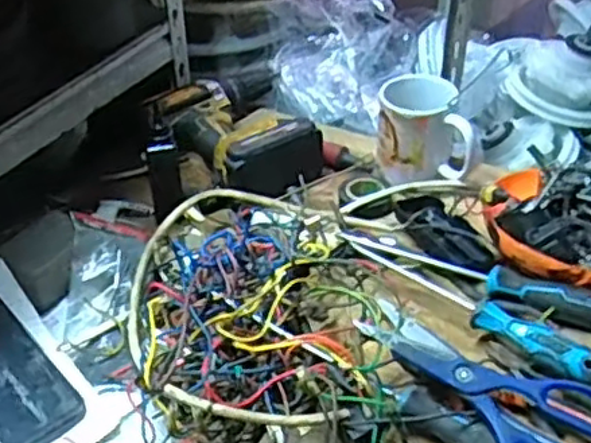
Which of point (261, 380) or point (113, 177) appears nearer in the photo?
point (261, 380)

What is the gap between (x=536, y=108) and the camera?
1038mm

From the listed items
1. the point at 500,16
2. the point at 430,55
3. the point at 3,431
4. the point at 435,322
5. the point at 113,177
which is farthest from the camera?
the point at 500,16

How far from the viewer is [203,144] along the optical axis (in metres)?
0.90

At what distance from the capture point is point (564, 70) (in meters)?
1.01

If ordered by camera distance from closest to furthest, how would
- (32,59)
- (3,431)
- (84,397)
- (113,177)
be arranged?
(3,431) < (84,397) < (32,59) < (113,177)

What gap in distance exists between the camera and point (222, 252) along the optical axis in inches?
28.31

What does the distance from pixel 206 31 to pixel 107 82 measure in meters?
0.22

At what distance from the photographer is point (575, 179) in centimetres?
73.9

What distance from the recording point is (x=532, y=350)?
0.64 metres

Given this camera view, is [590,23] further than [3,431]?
Yes

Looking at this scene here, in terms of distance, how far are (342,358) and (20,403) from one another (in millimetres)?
260

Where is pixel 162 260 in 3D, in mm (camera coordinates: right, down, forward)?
(-129, 38, 727)

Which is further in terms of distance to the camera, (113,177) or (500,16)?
(500,16)

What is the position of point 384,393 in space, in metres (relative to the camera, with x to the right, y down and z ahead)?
(0.069, 0.137, 0.608)

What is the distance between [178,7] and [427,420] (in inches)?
25.45

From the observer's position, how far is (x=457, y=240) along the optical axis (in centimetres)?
79.1

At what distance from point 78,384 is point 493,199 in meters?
0.41

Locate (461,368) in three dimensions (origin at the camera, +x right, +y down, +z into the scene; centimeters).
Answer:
(12.6, 11.3, 59.8)

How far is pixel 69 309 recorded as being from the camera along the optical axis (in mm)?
694

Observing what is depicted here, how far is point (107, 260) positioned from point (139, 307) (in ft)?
0.22

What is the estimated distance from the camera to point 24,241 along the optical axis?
0.72 m

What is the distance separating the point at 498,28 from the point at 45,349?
1158 millimetres
